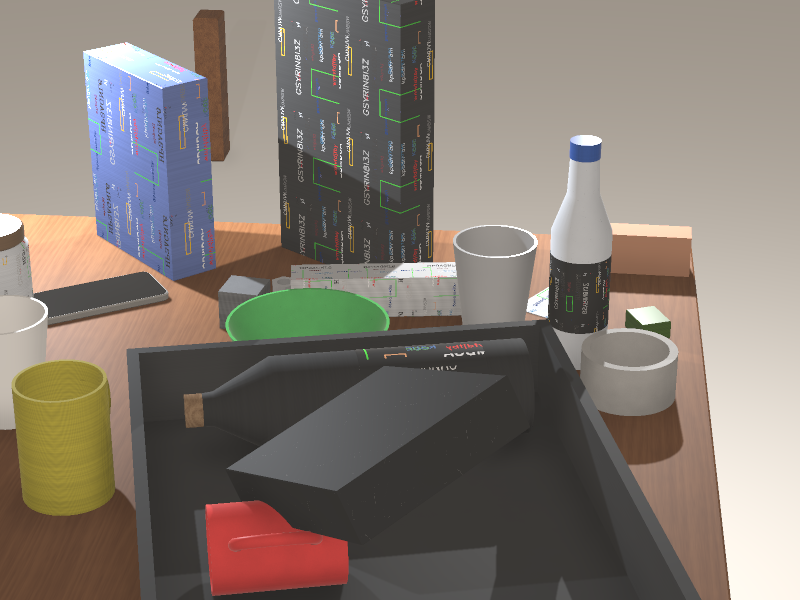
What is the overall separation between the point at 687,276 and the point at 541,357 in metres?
0.347

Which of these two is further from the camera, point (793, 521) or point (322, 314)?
point (793, 521)

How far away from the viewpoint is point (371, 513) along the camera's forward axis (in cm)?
134.1

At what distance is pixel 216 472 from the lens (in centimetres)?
163.3

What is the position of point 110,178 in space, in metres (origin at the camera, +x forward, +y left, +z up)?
(2.071, 0.327, 0.137)

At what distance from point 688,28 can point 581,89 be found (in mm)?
684

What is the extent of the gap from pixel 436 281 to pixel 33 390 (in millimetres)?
492

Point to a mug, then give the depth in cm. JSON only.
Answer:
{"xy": [64, 436], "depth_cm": 154.1}

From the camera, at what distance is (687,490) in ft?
5.284

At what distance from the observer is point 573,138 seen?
5.763ft

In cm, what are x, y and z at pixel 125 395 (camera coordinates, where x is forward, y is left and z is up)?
(177.3, 26.5, -9.2)

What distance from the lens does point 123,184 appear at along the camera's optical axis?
6.724 feet

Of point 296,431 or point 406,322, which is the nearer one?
point 296,431

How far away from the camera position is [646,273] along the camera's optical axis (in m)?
2.032

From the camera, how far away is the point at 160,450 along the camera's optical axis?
166.9cm

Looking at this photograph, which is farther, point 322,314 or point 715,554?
point 322,314

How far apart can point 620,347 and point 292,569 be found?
0.502m

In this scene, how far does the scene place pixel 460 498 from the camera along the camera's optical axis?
1.593 meters
